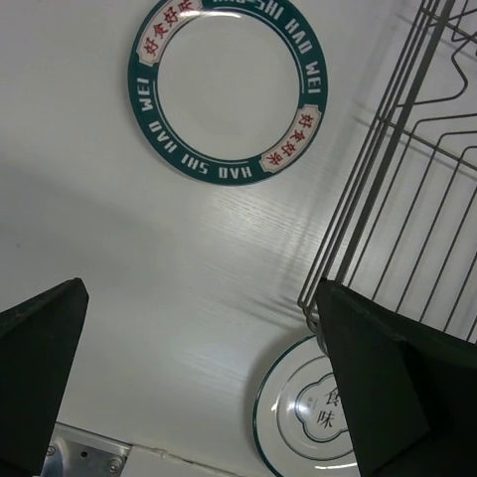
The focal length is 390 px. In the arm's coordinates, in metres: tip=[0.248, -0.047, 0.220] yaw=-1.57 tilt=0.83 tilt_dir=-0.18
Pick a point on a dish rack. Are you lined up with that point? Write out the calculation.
Dish rack: at (426, 234)
Going straight down, the gripper lands at: (162, 244)
Error right in the image ≈ 0.273 m
Error up in the image ≈ 0.007 m
Image right, in the arm's axes = (cos(yaw), sin(yaw)) = (cos(-1.57), sin(-1.57)) = (0.001, -1.000)
Image up, in the arm's axes = (-sin(yaw), cos(yaw)) = (1.000, 0.001)
Move = error right × image right + error up × image up = 0.273 × (0.001, -1.000) + 0.007 × (1.000, 0.001) = (0.007, -0.273) m
Goal = tip + move = (0.248, -0.047) + (0.007, -0.273) = (0.255, -0.320) m
Length of the move = √(0.007² + (-0.273)²) = 0.273 m
Lined up (within 0.02 m)? 0.273 ≥ 0.02, so no
